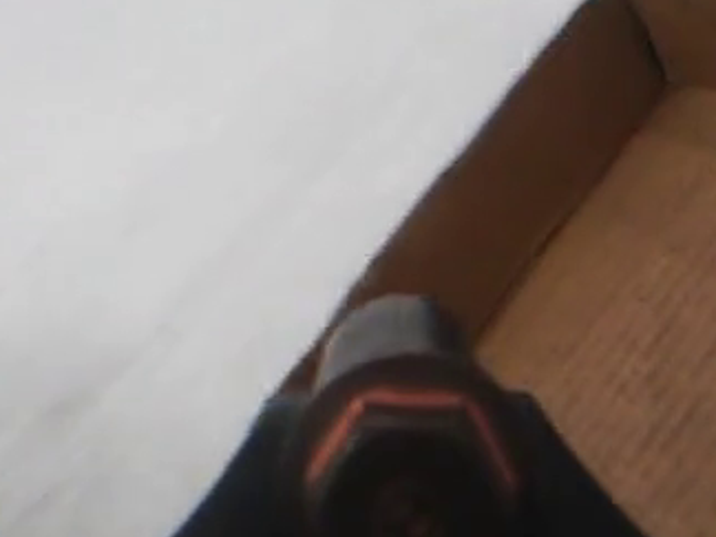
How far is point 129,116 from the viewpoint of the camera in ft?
1.437

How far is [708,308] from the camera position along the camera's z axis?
23.7 cm

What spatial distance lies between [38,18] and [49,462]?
282mm

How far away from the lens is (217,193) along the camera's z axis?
372 mm

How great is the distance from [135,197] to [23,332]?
61 millimetres

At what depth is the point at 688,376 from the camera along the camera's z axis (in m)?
0.232

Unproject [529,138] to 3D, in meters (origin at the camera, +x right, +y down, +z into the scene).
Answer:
(0.042, -0.032, 0.262)

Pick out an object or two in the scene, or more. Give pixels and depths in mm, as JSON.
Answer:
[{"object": "rust-coloured bolt", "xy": [407, 469], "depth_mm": 82}]

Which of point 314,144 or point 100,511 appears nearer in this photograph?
point 100,511

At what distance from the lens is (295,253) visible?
33.1cm

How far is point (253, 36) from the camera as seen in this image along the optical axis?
0.419 m

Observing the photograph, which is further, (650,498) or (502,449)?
(650,498)

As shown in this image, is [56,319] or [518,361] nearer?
[518,361]

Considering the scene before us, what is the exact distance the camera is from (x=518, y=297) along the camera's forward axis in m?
0.270

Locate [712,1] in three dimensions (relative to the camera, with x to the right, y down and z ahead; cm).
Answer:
(8.1, -6.1, 24.2)

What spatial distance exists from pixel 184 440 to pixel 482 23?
15.7cm

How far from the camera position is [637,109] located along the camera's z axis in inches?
10.83

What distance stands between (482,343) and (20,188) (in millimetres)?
257
